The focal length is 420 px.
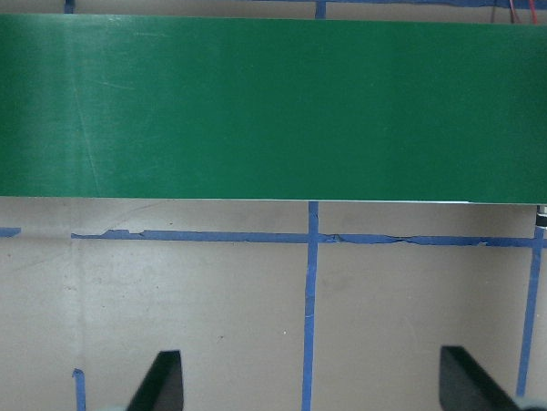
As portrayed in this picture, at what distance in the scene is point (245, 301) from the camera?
44.9 cm

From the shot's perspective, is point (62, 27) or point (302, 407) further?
point (302, 407)

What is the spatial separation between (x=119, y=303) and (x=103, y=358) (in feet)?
0.21

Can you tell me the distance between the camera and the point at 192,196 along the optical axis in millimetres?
361

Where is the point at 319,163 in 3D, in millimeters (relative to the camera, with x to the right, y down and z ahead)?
(39, -35, 358)

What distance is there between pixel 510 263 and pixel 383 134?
21.8 centimetres

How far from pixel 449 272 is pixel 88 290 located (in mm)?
380

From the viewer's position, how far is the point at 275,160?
1.173 ft

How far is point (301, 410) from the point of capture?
0.47m

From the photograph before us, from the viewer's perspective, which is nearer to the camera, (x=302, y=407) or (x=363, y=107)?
(x=363, y=107)

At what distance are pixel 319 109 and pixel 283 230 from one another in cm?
13.8

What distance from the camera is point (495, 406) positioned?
0.358ft

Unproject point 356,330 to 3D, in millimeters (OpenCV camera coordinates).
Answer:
(89, 134, 454)

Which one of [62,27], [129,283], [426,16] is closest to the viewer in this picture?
[62,27]

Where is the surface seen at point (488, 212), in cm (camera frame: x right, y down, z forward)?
(22.3, 0.8, 43.8)

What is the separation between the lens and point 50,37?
0.35 metres

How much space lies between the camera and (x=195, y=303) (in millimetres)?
449

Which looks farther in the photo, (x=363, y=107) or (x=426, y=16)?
(x=426, y=16)

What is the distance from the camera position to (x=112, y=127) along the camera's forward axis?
0.36 m

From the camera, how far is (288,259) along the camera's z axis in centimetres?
44.3

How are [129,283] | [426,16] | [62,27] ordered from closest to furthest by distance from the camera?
[62,27] < [426,16] < [129,283]

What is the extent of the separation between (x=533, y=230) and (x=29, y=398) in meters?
0.57

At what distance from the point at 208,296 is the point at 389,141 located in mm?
242
